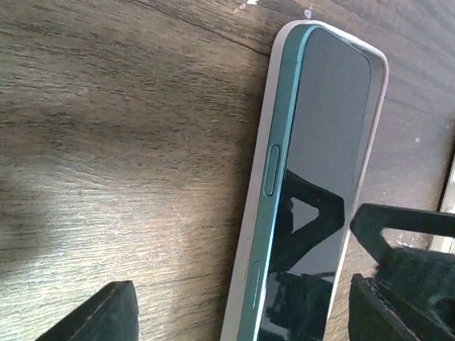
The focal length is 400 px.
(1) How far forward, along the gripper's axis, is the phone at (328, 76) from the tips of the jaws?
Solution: 2.9 inches
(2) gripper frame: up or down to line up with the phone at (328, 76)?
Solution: up
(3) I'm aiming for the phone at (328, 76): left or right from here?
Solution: right
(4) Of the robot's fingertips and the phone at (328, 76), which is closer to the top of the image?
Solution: the phone at (328, 76)
